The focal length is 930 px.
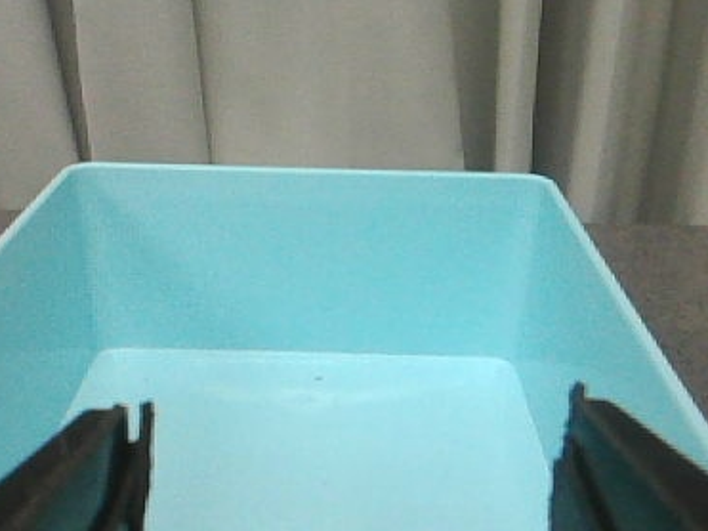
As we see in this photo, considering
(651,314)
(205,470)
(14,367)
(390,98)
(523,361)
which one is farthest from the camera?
(390,98)

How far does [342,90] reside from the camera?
66.2 centimetres

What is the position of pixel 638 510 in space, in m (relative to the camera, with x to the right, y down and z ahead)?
(0.028, 0.024, 0.093)

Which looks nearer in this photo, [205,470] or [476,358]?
[205,470]

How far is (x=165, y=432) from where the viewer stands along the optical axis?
0.43 meters

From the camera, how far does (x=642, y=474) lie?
0.304 ft

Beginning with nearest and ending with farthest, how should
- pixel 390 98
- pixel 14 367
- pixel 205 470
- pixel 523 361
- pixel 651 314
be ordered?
1. pixel 14 367
2. pixel 205 470
3. pixel 523 361
4. pixel 651 314
5. pixel 390 98

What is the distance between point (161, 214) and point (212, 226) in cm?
2.6

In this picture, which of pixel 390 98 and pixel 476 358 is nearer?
pixel 476 358

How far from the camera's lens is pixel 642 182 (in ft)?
2.40

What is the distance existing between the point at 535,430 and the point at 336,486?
0.332ft

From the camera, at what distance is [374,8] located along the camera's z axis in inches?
25.06

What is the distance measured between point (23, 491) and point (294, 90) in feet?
1.95

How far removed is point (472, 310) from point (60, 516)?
40.4 centimetres

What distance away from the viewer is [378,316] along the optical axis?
1.599ft

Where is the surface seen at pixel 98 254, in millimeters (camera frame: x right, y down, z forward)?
(-130, -5, 474)

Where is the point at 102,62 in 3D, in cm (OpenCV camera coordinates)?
(-17.1, -13.8, 63.0)

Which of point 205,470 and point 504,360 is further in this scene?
point 504,360

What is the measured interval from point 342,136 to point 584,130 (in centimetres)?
18.0

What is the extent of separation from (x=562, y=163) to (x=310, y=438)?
37.3 cm

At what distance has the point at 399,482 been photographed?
1.315 feet

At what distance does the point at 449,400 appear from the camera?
459 mm

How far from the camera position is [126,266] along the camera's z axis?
1.572ft
